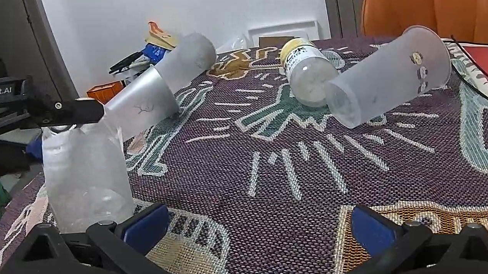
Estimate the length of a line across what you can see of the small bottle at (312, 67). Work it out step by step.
Real size ≈ 5.8 cm
Opposite edges: (290, 88), (325, 56)
Size in pixels = sqrt((325 - 290)^2 + (88 - 56)^2) = 47 px
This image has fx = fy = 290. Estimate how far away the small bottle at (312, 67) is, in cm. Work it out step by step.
Distance = focal length * real size / size in pixels = 290 * 5.8 / 47 = 35.8 cm
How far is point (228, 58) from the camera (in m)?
0.619
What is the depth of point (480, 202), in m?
0.170
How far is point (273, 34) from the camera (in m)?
1.778
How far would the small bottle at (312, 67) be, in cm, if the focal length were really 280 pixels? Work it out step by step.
Distance = focal length * real size / size in pixels = 280 * 5.8 / 47 = 34.6 cm
